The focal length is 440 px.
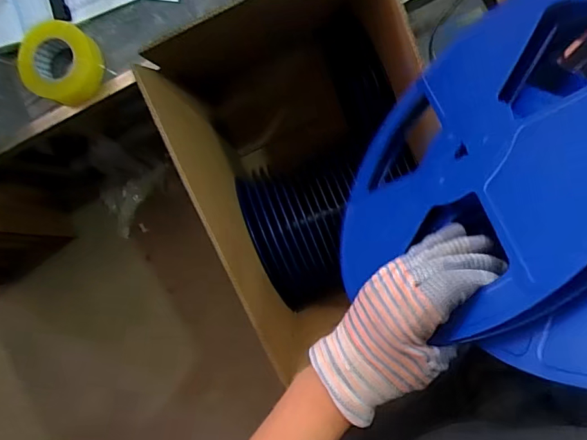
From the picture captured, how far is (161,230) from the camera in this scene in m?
1.32

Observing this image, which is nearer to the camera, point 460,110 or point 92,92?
point 460,110

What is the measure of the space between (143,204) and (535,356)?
1.18 metres

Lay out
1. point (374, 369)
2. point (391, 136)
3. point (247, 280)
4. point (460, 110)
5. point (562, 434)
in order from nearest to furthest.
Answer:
point (562, 434) < point (374, 369) < point (460, 110) < point (391, 136) < point (247, 280)

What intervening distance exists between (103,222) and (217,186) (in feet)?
2.07

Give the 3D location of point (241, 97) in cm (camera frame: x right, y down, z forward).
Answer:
(-13.0, -30.4, 108.6)

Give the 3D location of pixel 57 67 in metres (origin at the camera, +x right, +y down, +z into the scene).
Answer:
(-0.438, -0.283, 0.815)

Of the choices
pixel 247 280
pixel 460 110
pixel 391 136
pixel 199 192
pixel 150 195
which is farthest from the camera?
pixel 150 195

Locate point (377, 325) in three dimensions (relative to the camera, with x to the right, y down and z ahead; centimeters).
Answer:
(5.6, 7.0, 29.1)

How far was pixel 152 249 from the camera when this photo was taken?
1.29 m

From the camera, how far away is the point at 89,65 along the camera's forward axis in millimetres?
794

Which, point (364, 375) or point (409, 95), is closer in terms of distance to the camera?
point (364, 375)

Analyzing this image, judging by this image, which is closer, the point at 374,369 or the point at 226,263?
the point at 374,369

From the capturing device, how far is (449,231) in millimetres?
339

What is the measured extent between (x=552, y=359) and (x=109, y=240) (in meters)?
1.21

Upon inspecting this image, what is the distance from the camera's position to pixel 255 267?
0.81 m

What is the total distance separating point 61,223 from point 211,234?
759mm

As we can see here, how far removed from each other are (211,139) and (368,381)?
2.089 feet

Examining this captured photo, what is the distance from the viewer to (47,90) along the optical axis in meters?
0.77

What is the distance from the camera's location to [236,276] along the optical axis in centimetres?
68.8

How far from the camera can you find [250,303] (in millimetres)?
701

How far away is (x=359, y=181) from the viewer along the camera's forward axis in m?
0.51

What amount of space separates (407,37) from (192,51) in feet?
1.73
